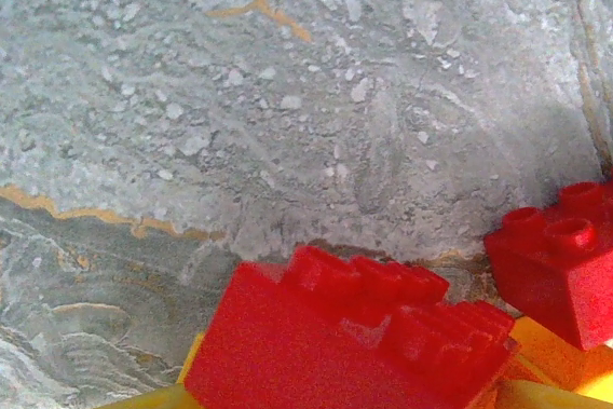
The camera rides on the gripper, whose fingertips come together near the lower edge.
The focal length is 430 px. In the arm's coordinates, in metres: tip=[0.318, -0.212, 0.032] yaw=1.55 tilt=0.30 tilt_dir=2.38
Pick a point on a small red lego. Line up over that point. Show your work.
Small red lego: at (337, 365)
Going straight down, the gripper lands at: (350, 405)
Gap right in the picture: about -0.007 m
Gap up in the picture: about 0.022 m
Picture right, in the arm's axes = (cos(yaw), sin(yaw)) = (cos(1.55), sin(1.55)) = (0.021, 1.000)
Picture up, in the arm's axes = (-sin(yaw), cos(yaw)) = (-1.000, 0.021)
Move = gap right * picture right + gap up * picture up = -0.007 * (0.021, 1.000) + 0.022 * (-1.000, 0.021) = (-0.022, -0.007) m
Goal = tip + move = (0.318, -0.212) + (-0.022, -0.007) = (0.296, -0.219) m
Length of the move = sqrt((-0.022)^2 + (-0.007)^2) = 0.023 m
Already lined up (within 0.02 m)? 0.023 >= 0.02, so no
